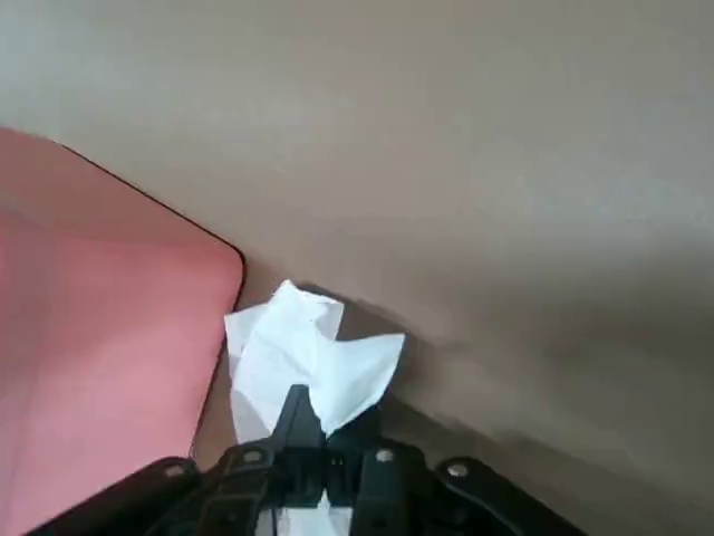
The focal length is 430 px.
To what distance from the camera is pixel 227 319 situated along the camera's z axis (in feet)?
0.663

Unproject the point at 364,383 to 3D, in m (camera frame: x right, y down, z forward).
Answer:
(0.001, 0.035, 0.134)

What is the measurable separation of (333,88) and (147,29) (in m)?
0.148

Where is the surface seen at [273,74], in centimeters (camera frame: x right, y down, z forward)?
(-4.0, -9.2, 20.0)

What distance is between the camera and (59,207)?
0.522 feet

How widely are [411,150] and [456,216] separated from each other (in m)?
0.032

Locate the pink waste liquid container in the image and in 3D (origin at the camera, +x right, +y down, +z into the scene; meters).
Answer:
(99,336), at (-0.093, 0.023, 0.154)

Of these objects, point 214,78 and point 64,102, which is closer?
point 214,78

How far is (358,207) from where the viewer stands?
6.92 inches

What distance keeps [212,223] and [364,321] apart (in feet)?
0.333

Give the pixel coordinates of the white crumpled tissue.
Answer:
(311, 355)

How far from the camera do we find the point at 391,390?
169mm

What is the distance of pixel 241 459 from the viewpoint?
104mm

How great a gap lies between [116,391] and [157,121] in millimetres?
156

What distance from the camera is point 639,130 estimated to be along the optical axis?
12.5 cm

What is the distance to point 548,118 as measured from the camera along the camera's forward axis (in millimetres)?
138

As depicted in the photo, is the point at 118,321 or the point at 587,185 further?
the point at 118,321

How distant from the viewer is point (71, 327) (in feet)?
0.469

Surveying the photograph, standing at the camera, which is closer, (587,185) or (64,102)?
(587,185)
